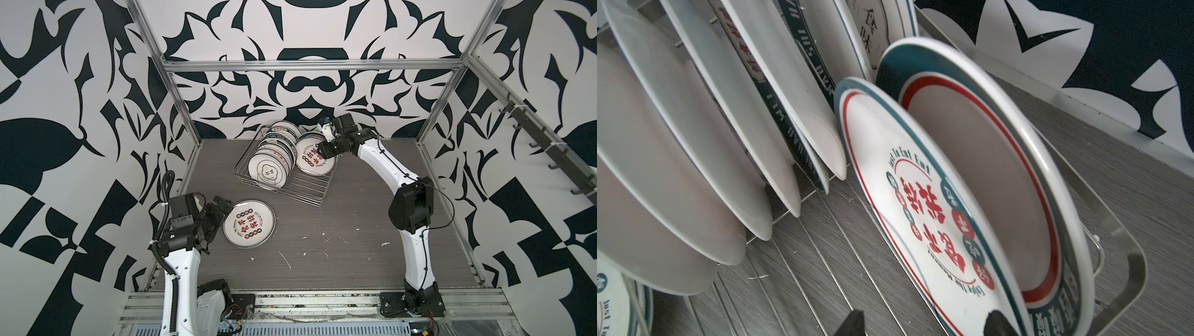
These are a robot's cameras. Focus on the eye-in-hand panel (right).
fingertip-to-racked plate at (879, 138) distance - 12 centimetres
